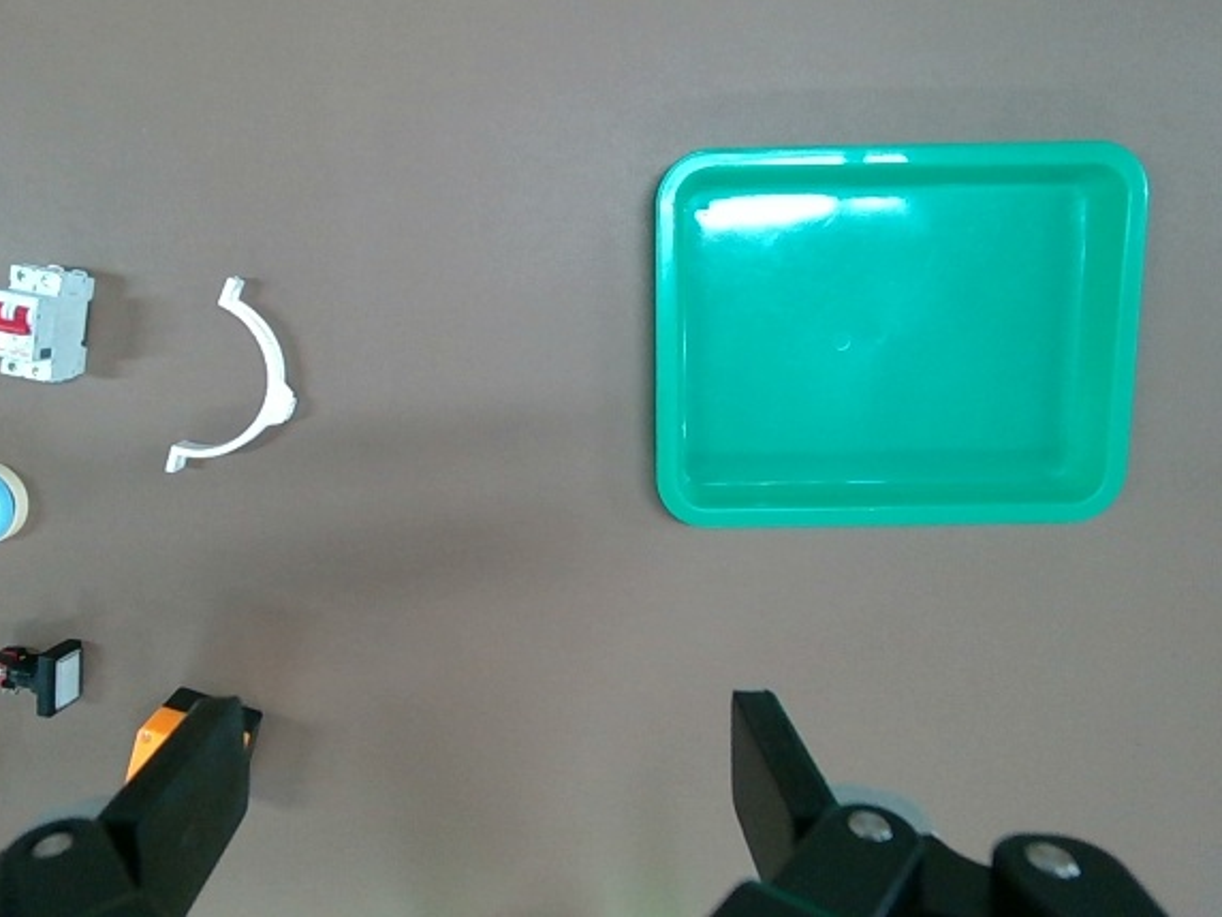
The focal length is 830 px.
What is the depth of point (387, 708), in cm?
65.2
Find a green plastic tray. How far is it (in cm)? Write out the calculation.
Position in the image: (896, 328)
Opposite edges: (656, 334), (1135, 334)
Apparent span = 1135 - 656 = 479 px
Physical span ≈ 33.0 cm
Distance = focal length * physical span / apparent span = 830 * 33.0 / 479 = 57.2 cm
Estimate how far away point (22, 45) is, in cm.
58.4
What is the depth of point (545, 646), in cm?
64.0
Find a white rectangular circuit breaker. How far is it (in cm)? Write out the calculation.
Position in the image: (33, 323)
Opposite edges: (29, 378), (40, 265)
Apparent span = sqrt((40 - 29)^2 + (378 - 265)^2) = 114 px
Physical span ≈ 7.8 cm
Distance = focal length * physical span / apparent span = 830 * 7.8 / 114 = 56.8 cm
